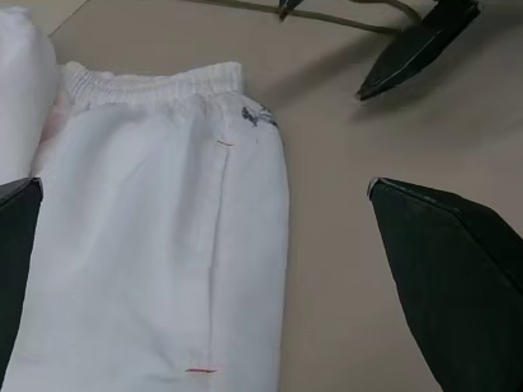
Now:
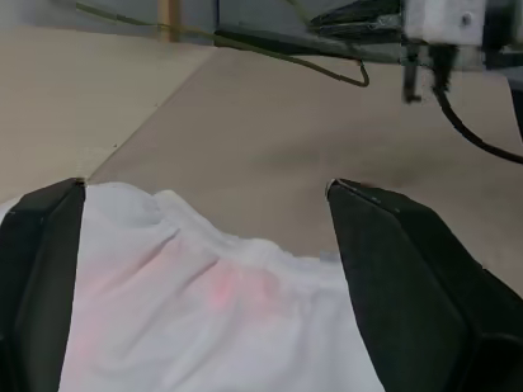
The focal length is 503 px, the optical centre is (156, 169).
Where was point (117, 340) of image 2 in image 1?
[76, 142]
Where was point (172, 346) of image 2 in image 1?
[129, 142]
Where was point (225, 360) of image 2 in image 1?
[182, 149]
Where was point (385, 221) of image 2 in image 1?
on the gripper
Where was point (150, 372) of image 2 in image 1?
[106, 164]
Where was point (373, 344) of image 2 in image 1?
on the gripper
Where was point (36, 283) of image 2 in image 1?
on the gripper
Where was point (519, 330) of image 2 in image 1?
on the gripper
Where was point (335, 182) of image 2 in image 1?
on the gripper
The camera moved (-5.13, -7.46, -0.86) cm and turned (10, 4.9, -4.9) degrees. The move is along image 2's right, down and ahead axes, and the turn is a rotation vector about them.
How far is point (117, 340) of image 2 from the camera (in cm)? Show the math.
Same point in image 1: (76, 142)
Lens distortion: small
With the camera's turn undone = (76, 142) rotated by (-10, -4.9, 4.9) degrees = (30, 222)
Disparity in y = 222 - 340 = -118 px
Pixels from centre = 222 - 169 = 53 px
Depth = (focal length * move down - pixels from centre * move ahead) / disparity = (503 * (-7.46) - 53 * (-0.86)) / (-118) = (-3752.38 - (-45.58)) / (-118) = -3706.8 / (-118) = 31.4 cm
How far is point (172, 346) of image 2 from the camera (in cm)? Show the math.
Same point in image 1: (129, 142)
Lens distortion: small
With the camera's turn undone = (129, 142) rotated by (-10, -4.9, 4.9) degrees = (84, 226)
Disparity in y = 226 - 346 = -120 px
Pixels from centre = 226 - 169 = 57 px
Depth = (focal length * move down - pixels from centre * move ahead) / disparity = (503 * (-7.46) - 57 * (-0.86)) / (-120) = (-3752.38 - (-49.02)) / (-120) = -3703.36 / (-120) = 30.9 cm
